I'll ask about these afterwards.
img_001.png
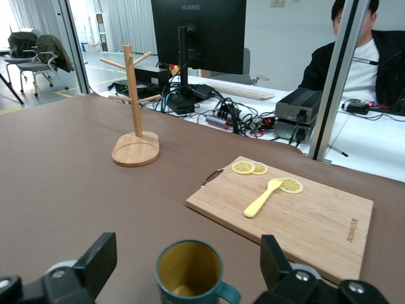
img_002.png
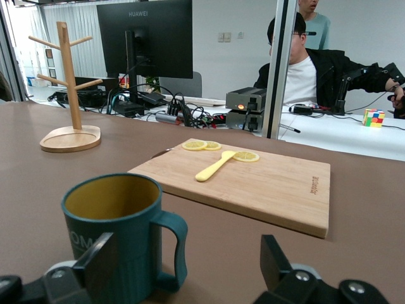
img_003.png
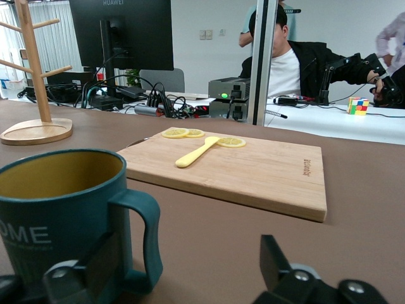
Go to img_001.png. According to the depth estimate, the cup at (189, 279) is 14.4 inches from the camera.
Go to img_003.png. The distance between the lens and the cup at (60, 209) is 5.1 inches.
